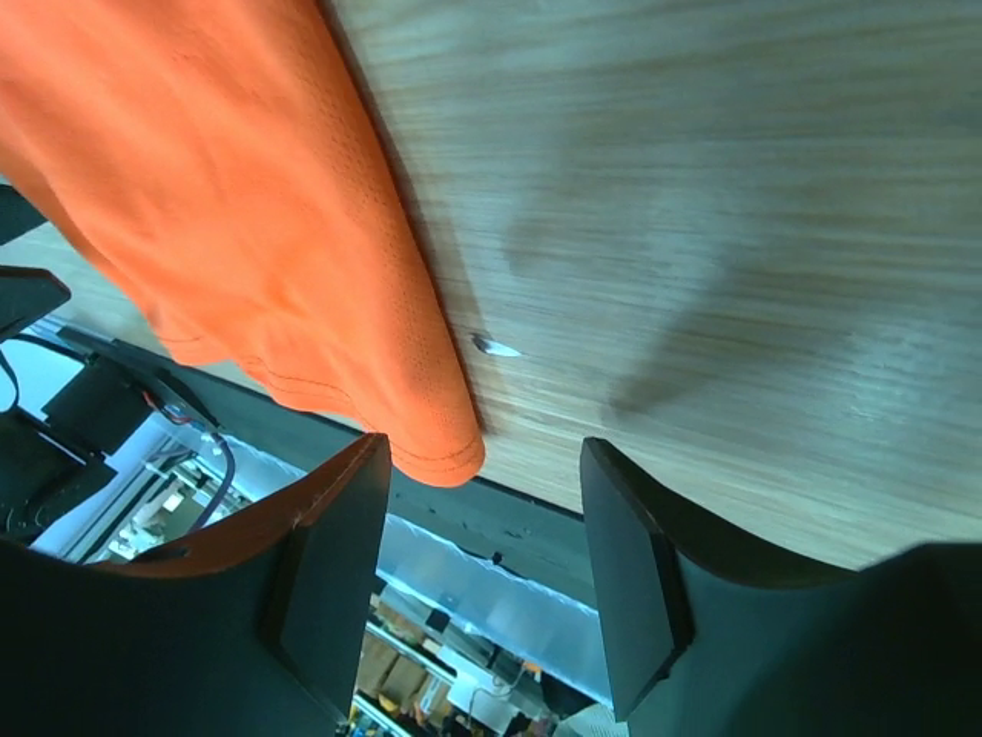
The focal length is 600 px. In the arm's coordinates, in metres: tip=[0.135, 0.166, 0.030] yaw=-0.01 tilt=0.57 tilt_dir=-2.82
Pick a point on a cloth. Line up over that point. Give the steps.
Cloth: at (192, 138)
Spot straight below the gripper: (525, 377)
Error right in the image ≈ -0.084 m
Error up in the image ≈ 0.047 m
Image right, in the arm's axes = (cos(yaw), sin(yaw)) = (cos(-0.01), sin(-0.01)) = (1.000, -0.010)
Image up, in the arm's axes = (-sin(yaw), cos(yaw)) = (0.010, 1.000)
Move = error right × image right + error up × image up = -0.084 × (1.000, -0.010) + 0.047 × (0.010, 1.000) = (-0.084, 0.048) m
Target = tip + move = (0.135, 0.166) + (-0.084, 0.048) = (0.051, 0.214) m
Distance to move = √((-0.084)² + 0.048²) = 0.097 m
Lined up before moving (within 0.02 m)? 0.097 ≥ 0.02, so no
